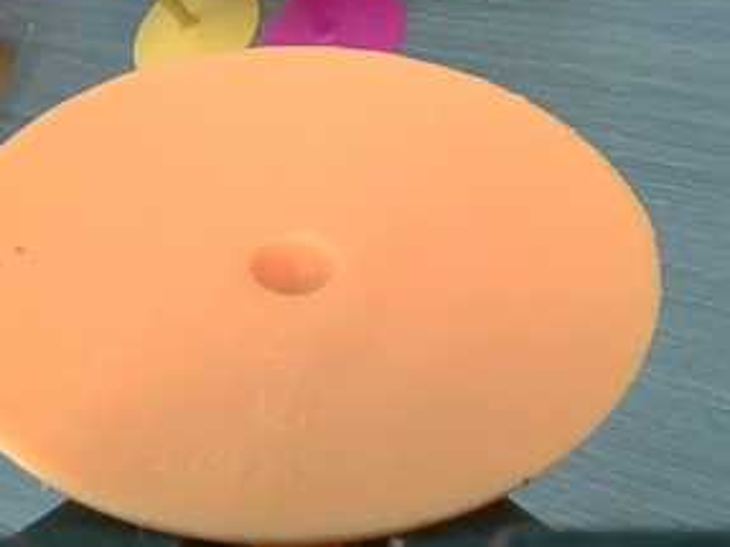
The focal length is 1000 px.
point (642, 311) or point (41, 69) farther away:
point (41, 69)
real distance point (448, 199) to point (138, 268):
1.4 in
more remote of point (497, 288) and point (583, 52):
point (583, 52)
